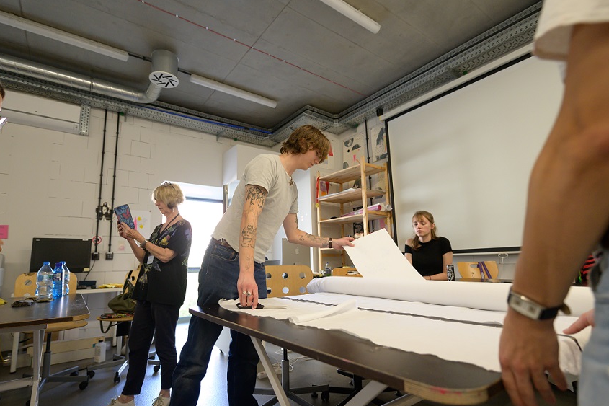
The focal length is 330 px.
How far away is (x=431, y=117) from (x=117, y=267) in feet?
13.4

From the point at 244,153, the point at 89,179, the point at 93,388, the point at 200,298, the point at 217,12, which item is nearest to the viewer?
the point at 200,298

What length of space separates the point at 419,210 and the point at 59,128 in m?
4.19

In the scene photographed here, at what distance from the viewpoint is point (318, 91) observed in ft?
14.0

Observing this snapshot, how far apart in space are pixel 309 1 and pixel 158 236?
225cm

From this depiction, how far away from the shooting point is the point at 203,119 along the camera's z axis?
4.67 meters

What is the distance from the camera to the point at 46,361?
7.58 feet

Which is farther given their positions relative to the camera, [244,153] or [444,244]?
[244,153]

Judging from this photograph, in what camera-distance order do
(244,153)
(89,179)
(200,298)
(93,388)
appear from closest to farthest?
(200,298)
(93,388)
(89,179)
(244,153)

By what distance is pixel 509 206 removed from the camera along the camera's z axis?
122 inches

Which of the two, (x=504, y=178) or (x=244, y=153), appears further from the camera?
(x=244, y=153)

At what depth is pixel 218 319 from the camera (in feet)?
3.24

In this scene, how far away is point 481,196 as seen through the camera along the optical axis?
3.31 metres

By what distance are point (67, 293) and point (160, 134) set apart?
99.5 inches

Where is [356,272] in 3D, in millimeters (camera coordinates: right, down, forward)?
(559, 764, 3630)

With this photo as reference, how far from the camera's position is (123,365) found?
274 cm

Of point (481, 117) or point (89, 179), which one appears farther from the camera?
point (89, 179)

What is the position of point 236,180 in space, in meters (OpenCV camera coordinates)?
(-0.96, -0.31, 4.69)

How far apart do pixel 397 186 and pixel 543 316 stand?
3.77 m

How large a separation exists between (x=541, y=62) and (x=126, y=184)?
15.1ft

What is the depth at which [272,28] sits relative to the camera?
3.14 meters

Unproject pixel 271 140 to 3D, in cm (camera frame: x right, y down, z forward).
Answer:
(-55, -101, 549)

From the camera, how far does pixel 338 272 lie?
327 centimetres
